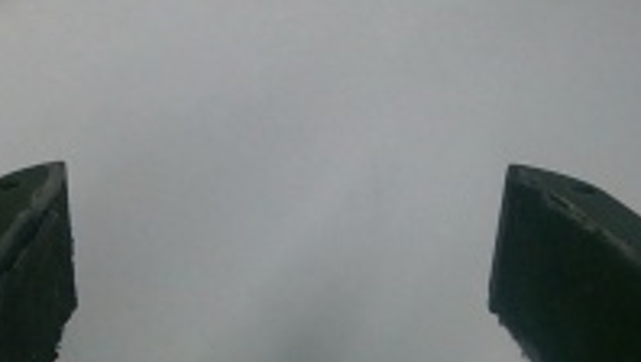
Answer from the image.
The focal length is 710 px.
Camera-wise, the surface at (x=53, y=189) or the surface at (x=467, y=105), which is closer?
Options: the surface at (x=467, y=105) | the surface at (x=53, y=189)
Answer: the surface at (x=53, y=189)
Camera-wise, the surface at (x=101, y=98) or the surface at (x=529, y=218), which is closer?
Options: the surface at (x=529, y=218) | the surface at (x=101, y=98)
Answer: the surface at (x=529, y=218)
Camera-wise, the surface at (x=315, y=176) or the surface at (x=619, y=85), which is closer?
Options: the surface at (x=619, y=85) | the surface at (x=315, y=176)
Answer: the surface at (x=315, y=176)
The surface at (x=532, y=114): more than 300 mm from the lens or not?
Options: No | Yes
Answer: No
